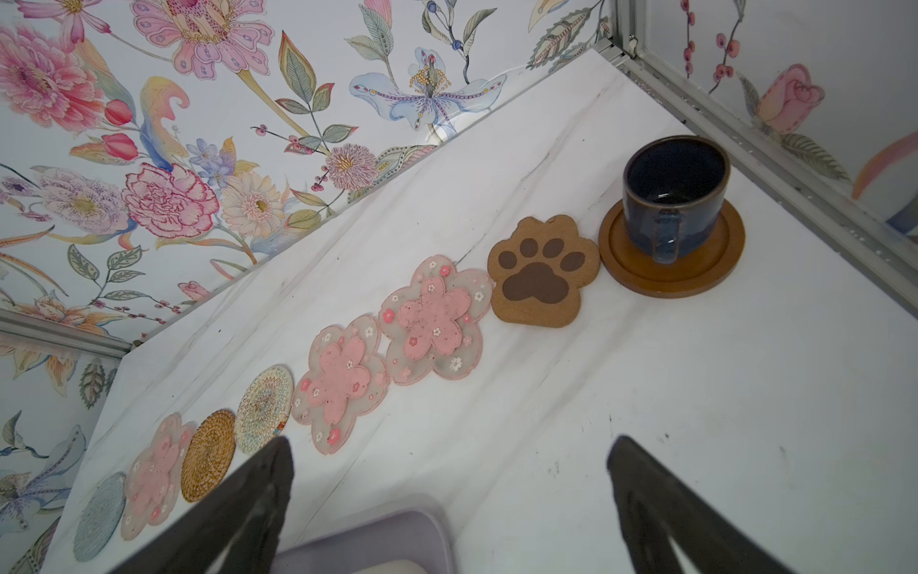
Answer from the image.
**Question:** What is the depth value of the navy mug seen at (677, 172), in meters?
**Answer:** Estimated at 0.257 m.

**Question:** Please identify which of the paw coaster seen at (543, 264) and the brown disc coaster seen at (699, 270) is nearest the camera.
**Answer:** Pretty sure it's the brown disc coaster.

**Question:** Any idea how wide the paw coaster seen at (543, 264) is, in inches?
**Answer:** I'd put it at 4.5 in.

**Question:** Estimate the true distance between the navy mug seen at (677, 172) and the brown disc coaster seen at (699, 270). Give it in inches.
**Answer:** Roughly 3.0 in.

